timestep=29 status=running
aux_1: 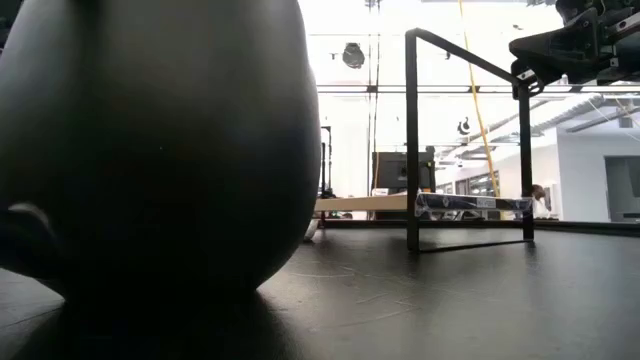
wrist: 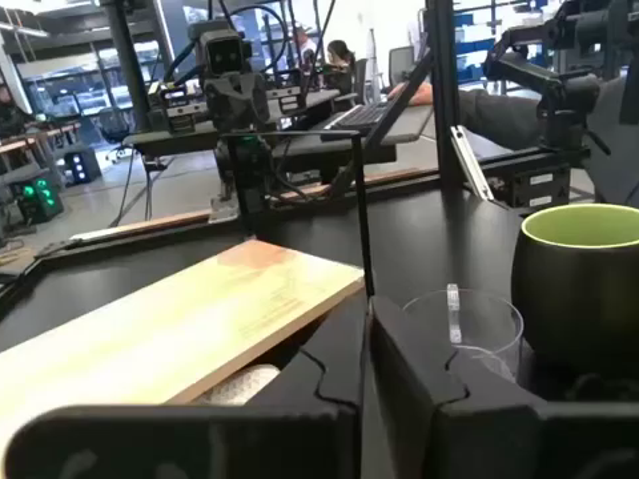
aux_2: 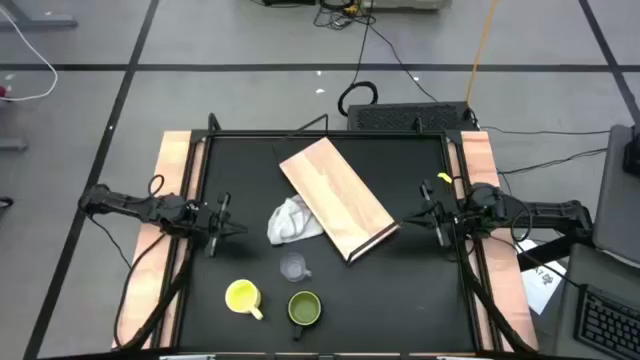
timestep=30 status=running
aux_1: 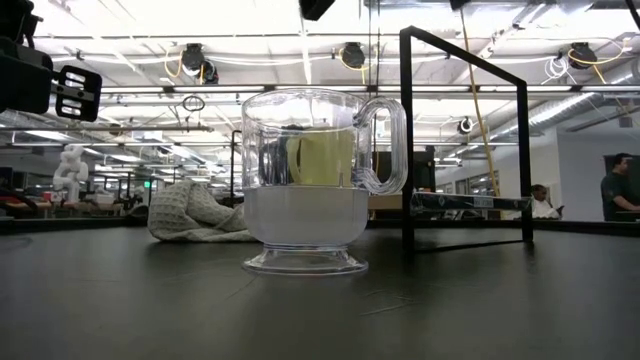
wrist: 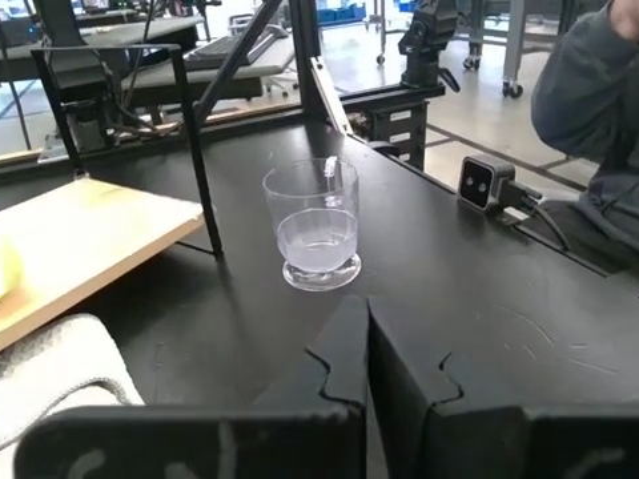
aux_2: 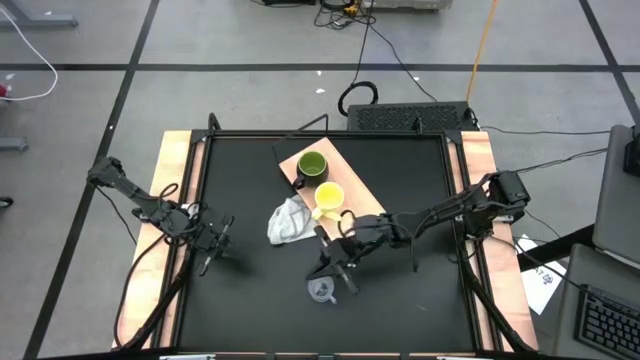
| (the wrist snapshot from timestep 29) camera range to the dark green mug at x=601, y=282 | 0.270 m |
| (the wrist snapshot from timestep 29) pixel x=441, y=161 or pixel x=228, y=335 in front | pixel x=228, y=335 |
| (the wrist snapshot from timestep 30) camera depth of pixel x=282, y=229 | 0.328 m |
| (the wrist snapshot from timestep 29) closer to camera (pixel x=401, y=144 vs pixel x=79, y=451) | pixel x=79, y=451 |
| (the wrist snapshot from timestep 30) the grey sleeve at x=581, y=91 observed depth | 0.534 m |
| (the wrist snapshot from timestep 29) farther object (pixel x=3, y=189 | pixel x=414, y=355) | pixel x=3, y=189 |
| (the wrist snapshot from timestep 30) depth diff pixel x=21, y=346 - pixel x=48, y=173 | -0.361 m |
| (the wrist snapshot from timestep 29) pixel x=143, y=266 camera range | 0.672 m |
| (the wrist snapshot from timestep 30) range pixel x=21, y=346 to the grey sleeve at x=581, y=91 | 0.641 m |
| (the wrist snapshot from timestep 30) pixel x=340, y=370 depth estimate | 0.067 m |
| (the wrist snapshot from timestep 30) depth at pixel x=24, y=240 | 0.379 m |
